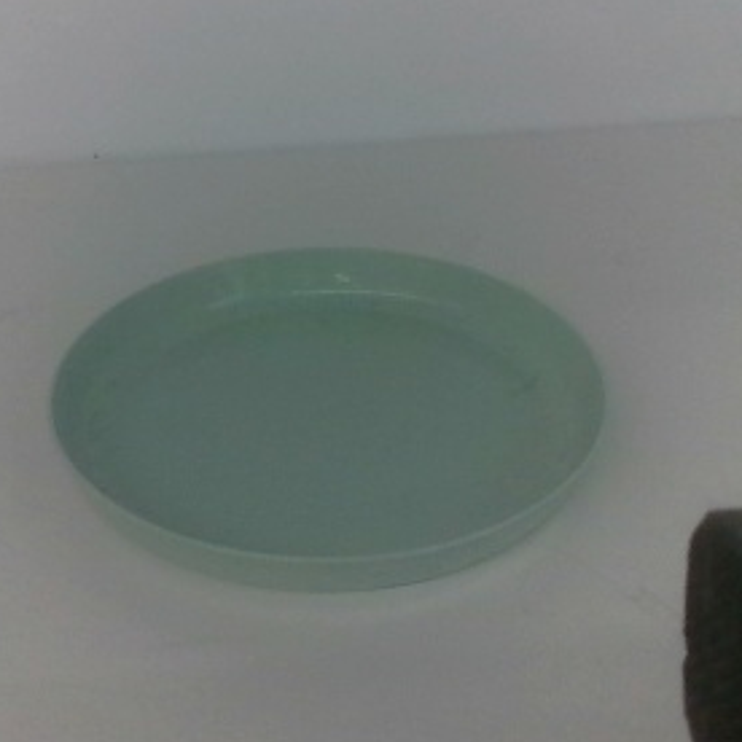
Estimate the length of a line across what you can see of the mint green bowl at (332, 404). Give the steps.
Actual size ~ 18.0 cm
Edges: (55, 420), (600, 420)
Size in pixels = 600 - 55 = 545 px
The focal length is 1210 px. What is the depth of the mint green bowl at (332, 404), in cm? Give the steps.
Depth = focal length * actual size / size in pixels = 1210 * 18.0 / 545 = 40.0 cm
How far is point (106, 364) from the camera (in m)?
0.437
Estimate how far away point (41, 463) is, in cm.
40.7
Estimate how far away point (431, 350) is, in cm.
45.3
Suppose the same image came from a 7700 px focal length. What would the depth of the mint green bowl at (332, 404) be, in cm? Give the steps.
Depth = focal length * actual size / size in pixels = 7700 * 18.0 / 545 = 254.3 cm
